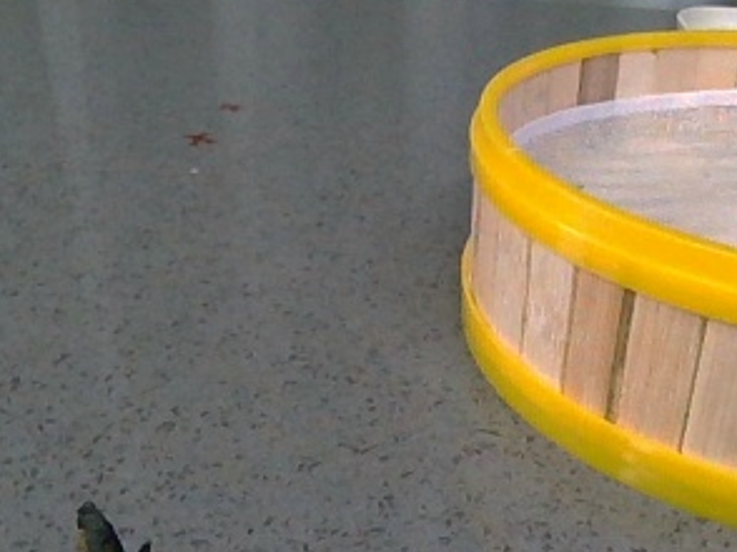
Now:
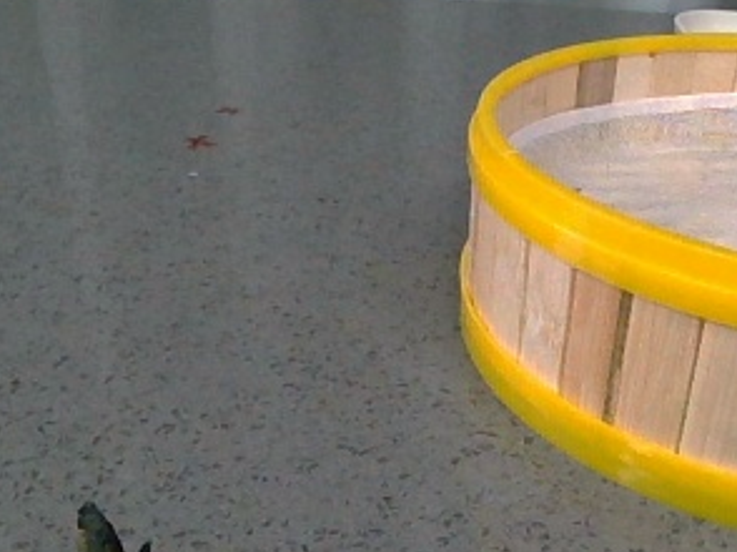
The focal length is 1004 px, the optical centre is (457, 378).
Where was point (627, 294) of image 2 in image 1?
[630, 292]
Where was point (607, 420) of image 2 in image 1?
[610, 418]
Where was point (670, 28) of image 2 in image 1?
[673, 25]
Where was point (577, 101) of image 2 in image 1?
[580, 98]
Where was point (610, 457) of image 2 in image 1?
[612, 456]
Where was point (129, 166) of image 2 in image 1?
[130, 164]
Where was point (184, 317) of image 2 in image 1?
[184, 315]
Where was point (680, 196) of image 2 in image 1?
[683, 194]
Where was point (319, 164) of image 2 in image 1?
[321, 161]
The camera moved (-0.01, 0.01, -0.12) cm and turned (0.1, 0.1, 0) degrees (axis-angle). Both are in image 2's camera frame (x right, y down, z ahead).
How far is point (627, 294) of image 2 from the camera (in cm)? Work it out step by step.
Match in image 1: (630, 292)
Lens distortion: small
With the camera's turn undone = (630, 292) rotated by (-0.1, -0.1, 0) degrees = (628, 294)
Parallax in x = 628 - 627 = 1 px, too small to triangulate
Depth by eye ~ 22.4 cm
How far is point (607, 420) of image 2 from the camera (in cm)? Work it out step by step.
Match in image 1: (610, 418)
Lens distortion: small
With the camera's turn undone = (610, 418) rotated by (-0.1, -0.1, 0) degrees = (608, 420)
Parallax in x = 608 - 607 = 1 px, too small to triangulate
Depth by eye ~ 24.2 cm
